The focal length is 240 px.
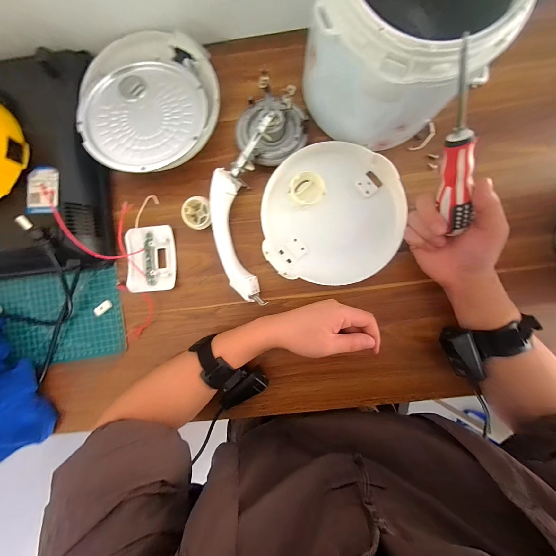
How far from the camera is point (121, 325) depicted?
0.380 meters

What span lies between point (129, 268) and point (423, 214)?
423mm

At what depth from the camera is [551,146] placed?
1.177ft

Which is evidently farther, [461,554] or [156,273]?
[156,273]

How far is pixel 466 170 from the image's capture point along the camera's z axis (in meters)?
0.239

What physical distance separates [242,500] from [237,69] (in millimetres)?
561

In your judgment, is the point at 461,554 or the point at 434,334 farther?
the point at 434,334

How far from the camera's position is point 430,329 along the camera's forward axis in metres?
0.351

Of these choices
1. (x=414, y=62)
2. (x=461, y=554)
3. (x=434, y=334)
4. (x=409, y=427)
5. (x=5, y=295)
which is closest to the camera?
(x=461, y=554)

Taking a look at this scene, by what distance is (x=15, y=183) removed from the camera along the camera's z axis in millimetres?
331

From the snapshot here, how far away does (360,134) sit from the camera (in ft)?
1.114

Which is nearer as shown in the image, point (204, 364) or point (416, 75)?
point (416, 75)

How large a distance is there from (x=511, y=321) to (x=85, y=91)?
2.195ft

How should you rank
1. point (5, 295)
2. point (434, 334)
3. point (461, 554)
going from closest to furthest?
point (461, 554), point (434, 334), point (5, 295)

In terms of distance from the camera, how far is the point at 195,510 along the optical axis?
7.74 inches

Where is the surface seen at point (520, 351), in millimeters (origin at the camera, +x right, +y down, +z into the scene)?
(298, 91, 292)

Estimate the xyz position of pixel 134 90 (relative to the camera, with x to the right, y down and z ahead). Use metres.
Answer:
(-0.226, -0.296, 0.374)

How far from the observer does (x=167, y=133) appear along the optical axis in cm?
34.9

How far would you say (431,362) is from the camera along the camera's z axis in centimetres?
35.1

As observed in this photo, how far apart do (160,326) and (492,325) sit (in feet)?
1.538

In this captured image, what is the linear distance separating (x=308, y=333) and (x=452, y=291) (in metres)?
0.209

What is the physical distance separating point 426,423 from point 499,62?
25.14 inches

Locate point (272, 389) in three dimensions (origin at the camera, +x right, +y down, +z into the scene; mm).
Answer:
(-9, 174, 370)
